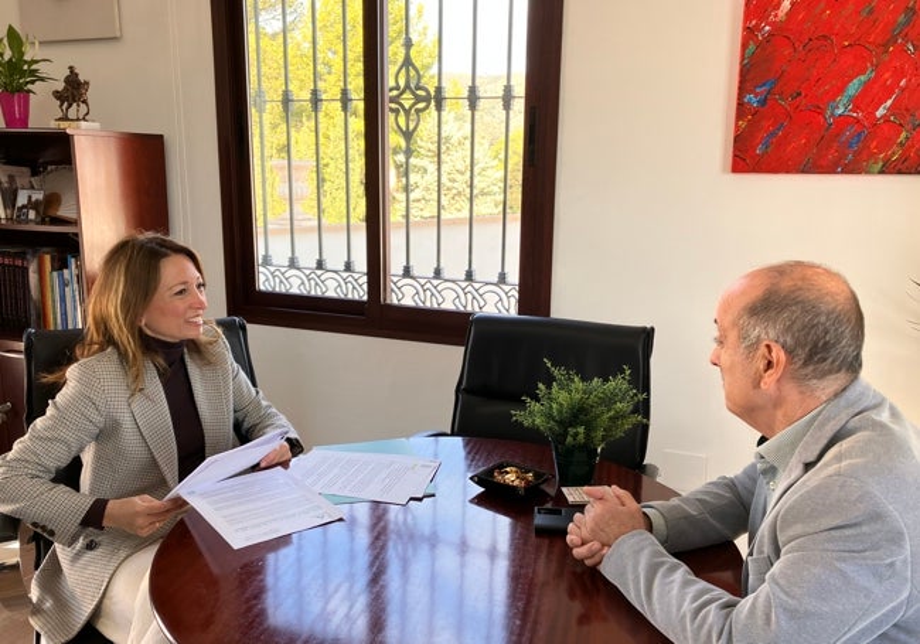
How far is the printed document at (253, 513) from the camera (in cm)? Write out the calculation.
Endpoints: (183, 496), (343, 517)
Real size ≈ 30.7 cm
Apparent size = √((343 - 183)² + (517 - 496)²) = 161 px
Focal length ≈ 720 px
Distance from the camera = focal length × real size / apparent size = 720 × 30.7 / 161 = 137.3 cm
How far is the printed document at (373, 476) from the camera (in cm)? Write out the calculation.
Endpoints: (289, 467), (431, 483)
Real size ≈ 30.5 cm
Apparent size = √((431 - 289)² + (483 - 467)²) = 143 px
Distance from the camera = focal length × real size / apparent size = 720 × 30.5 / 143 = 153.6 cm
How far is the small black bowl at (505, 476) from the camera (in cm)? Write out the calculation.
Endpoints: (472, 474), (540, 488)
Real size ≈ 14.2 cm
Apparent size = √((540 - 472)² + (488 - 474)²) = 69 px
Distance from the camera = focal length × real size / apparent size = 720 × 14.2 / 69 = 148.2 cm
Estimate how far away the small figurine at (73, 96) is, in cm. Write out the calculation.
Endpoints: (71, 65), (71, 120)
Real size ≈ 21.4 cm
Apparent size = 120 - 65 = 55 px
Distance from the camera = focal length × real size / apparent size = 720 × 21.4 / 55 = 280.1 cm
